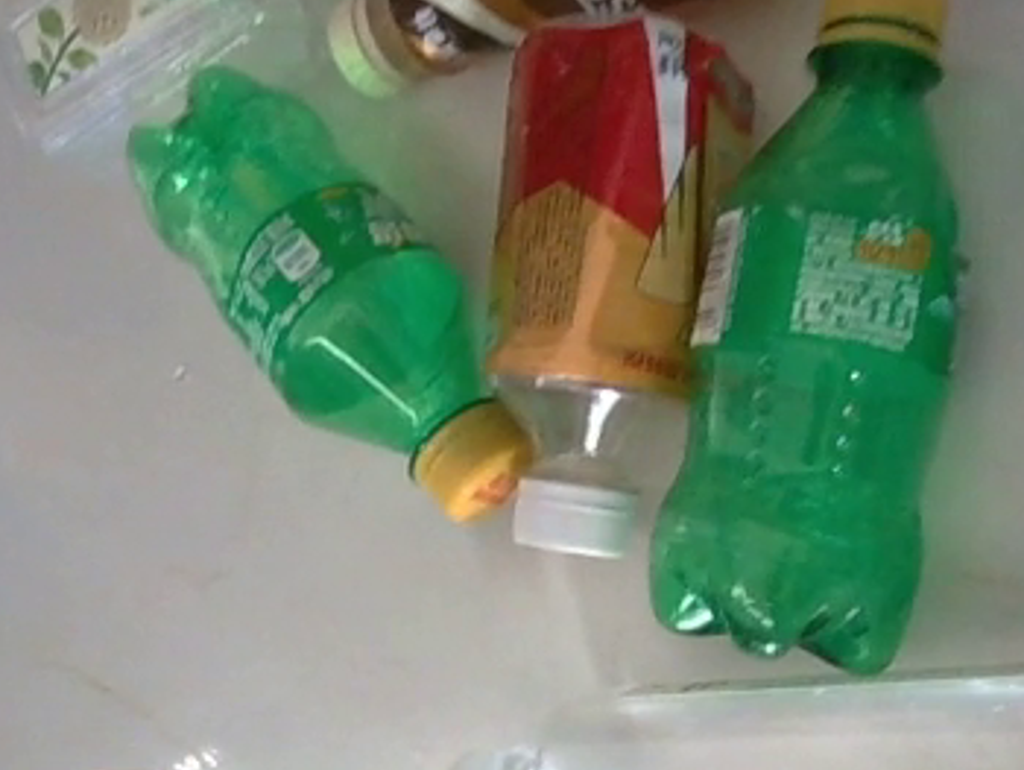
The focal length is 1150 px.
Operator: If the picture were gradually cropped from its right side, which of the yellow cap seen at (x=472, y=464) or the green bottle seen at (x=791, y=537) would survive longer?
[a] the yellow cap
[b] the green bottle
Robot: a
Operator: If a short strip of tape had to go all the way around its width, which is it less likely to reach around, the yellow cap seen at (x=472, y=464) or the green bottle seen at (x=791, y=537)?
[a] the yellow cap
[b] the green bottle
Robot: b
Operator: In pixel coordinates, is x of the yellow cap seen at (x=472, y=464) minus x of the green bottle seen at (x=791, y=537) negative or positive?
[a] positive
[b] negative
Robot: b
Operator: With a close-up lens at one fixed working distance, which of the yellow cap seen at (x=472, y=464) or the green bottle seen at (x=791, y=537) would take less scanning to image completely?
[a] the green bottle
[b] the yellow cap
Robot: b
